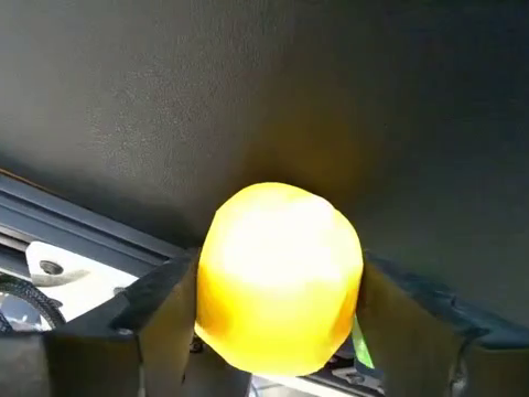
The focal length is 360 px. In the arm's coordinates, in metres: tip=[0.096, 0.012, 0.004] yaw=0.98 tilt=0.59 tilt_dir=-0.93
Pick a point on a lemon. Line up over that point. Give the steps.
Lemon: at (278, 277)
Going straight down, the gripper lands at: (278, 264)
Offset right in the picture ≈ 0.001 m
Offset up in the picture ≈ 0.017 m (as if seen from straight overhead; perspective puts the point's pixel below the landing spot)
Picture right, in the arm's axes = (cos(yaw), sin(yaw)) = (cos(0.98), sin(0.98)) = (0.557, 0.830)
Picture up, in the arm's axes = (-sin(yaw), cos(yaw)) = (-0.830, 0.557)
Move = offset right * picture right + offset up * picture up = 0.001 * (0.557, 0.830) + 0.017 * (-0.830, 0.557) = (-0.014, 0.010) m
Goal = tip + move = (0.096, 0.012) + (-0.014, 0.010) = (0.082, 0.022) m
Distance to move = sqrt((-0.014)^2 + 0.010^2) = 0.017 m
Already lined up (within 0.02 m)? 0.017 < 0.02, so yes
